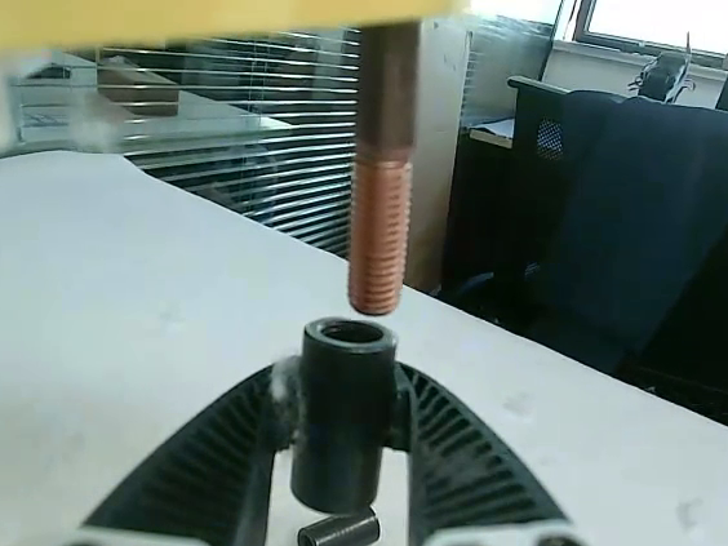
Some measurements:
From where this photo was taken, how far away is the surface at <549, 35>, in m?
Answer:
2.468 meters
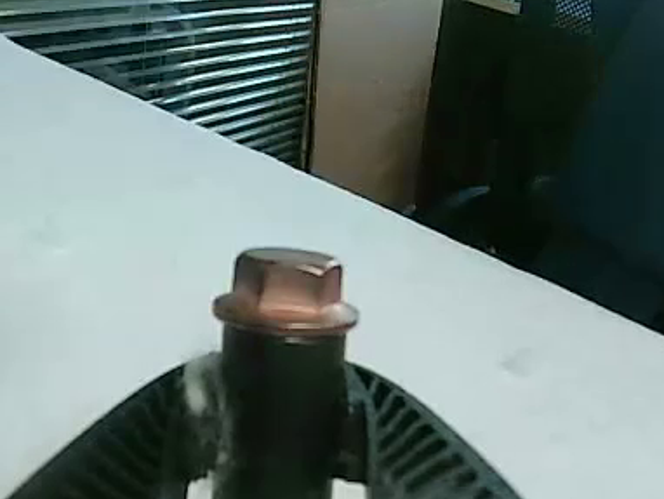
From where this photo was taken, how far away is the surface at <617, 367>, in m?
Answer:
0.416 meters
